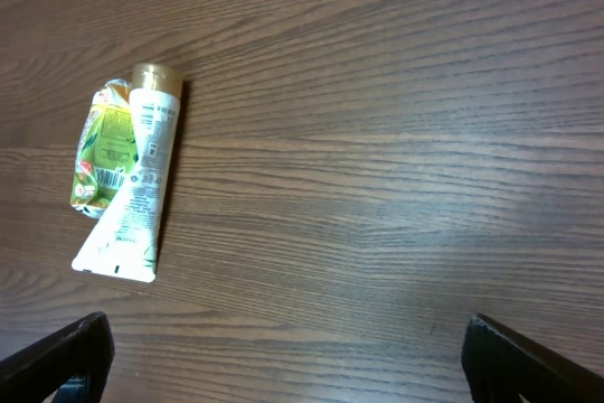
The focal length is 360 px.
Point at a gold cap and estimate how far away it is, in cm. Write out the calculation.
Pixel: (152, 76)
Edges: (133, 73), (181, 84)
Size in pixels = √((181 − 133)² + (84 − 73)²) = 49 px
Real size ≈ 4.5 cm
Distance = focal length × real size ÷ size in pixels = 360 × 4.5 ÷ 49 = 33.1 cm
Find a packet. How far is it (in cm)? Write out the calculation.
Pixel: (105, 158)
Edges: (92, 216), (125, 82)
Size in pixels = √((125 − 92)² + (216 − 82)²) = 138 px
Real size ≈ 14.0 cm
Distance = focal length × real size ÷ size in pixels = 360 × 14.0 ÷ 138 = 36.5 cm
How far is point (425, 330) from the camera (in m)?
0.270
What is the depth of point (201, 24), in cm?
37.4
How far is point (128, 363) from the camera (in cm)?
38.2
